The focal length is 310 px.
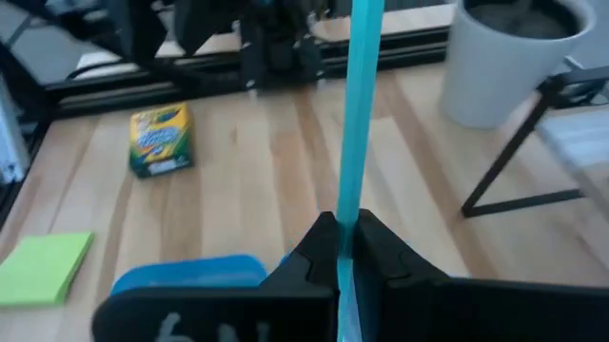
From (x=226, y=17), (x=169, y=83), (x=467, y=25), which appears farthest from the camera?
(x=169, y=83)

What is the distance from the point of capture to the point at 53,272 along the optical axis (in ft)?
1.05

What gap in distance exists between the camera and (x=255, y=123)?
480 mm

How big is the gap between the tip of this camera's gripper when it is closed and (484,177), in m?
0.26

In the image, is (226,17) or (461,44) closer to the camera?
(226,17)

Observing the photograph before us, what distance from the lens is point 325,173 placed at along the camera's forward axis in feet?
1.36

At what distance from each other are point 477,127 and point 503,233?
0.17 meters

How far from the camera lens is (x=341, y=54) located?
570mm

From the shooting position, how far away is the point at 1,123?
390 millimetres

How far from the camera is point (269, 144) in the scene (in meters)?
0.45

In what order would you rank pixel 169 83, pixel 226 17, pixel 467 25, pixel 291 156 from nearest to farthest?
pixel 226 17 → pixel 467 25 → pixel 291 156 → pixel 169 83

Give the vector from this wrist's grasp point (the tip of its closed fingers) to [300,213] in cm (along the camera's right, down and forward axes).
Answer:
(-1.8, 3.0, 26.3)

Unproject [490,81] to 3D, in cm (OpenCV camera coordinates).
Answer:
(22.4, -11.1, 37.2)

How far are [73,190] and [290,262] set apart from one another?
46.1 cm

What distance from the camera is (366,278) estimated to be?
0.08m

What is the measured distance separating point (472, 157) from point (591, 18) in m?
0.19

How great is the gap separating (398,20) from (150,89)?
1.653ft

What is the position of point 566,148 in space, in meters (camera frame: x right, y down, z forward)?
(0.182, -0.017, 0.213)

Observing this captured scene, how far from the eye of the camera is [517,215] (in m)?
0.36

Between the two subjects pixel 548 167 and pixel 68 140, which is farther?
pixel 68 140

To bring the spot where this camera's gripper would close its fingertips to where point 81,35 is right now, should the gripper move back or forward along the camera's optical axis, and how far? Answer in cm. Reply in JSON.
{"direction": "forward", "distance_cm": 11.4}

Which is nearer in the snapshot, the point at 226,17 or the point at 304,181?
the point at 226,17

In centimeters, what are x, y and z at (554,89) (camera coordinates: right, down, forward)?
(17.0, -5.7, 20.9)

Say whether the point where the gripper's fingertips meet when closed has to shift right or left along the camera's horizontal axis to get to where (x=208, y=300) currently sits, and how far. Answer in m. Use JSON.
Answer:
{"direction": "left", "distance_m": 0.022}

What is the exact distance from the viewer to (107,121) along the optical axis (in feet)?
1.64

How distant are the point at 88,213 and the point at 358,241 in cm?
41.3

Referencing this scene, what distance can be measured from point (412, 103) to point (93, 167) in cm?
48.9
